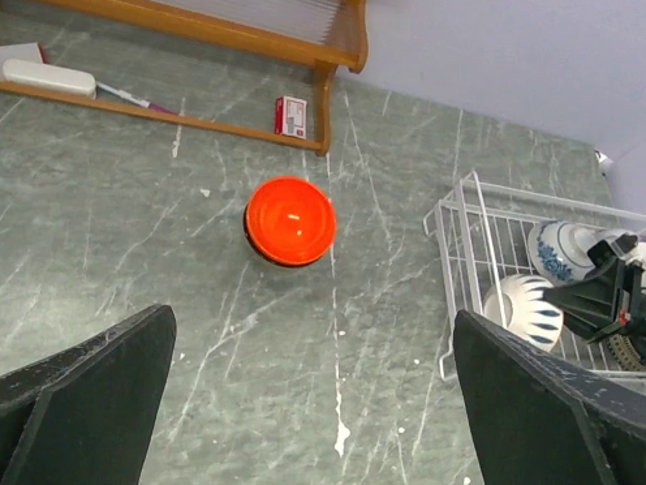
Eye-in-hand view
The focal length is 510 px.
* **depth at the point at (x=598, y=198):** 39 inches.
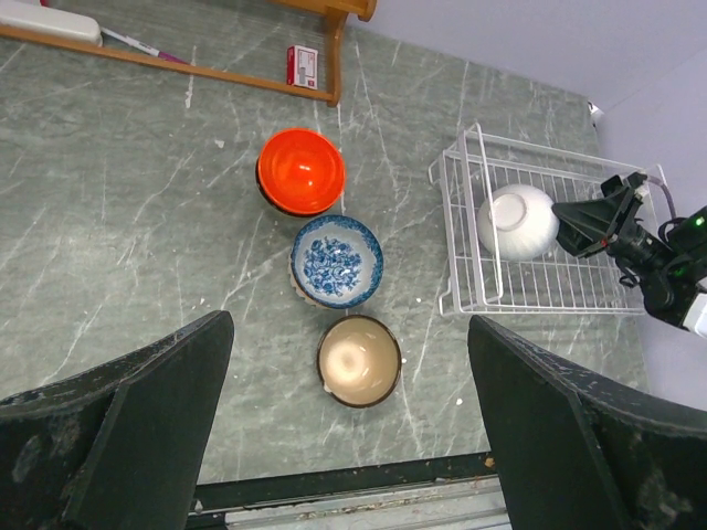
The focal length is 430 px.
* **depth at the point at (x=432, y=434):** 24 inches.
